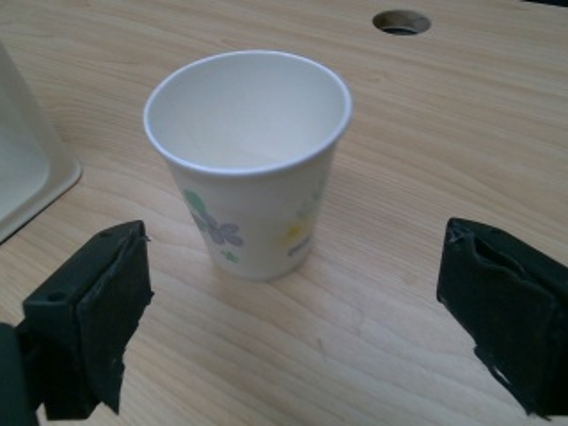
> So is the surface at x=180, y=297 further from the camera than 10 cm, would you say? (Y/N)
Y
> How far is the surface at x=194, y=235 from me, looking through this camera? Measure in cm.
Approximately 19.9 cm.
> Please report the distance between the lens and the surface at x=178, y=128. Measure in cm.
About 14.8 cm from the camera.
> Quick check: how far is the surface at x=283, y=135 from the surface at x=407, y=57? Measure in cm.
My estimate is 18.6 cm.
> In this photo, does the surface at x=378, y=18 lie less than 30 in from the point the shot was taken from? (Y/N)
Y
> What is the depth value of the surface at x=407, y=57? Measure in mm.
The surface at x=407, y=57 sits about 304 mm away.
